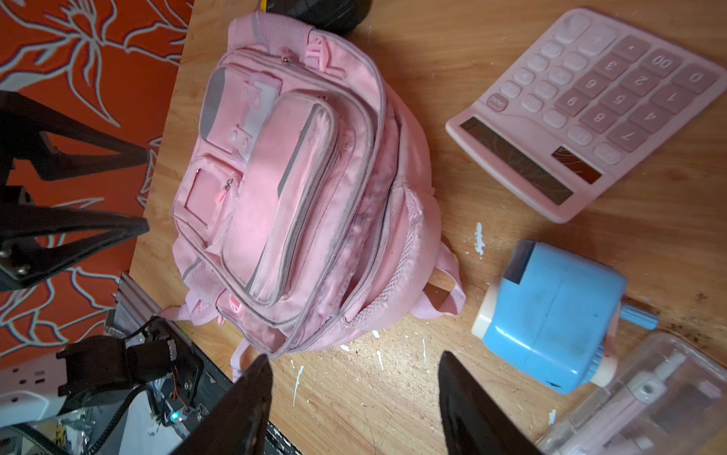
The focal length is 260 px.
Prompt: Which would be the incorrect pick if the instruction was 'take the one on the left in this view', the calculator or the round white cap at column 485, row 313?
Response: The calculator

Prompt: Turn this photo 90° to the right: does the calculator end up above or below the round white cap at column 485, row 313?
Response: Below

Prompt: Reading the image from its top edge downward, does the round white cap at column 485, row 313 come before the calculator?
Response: No

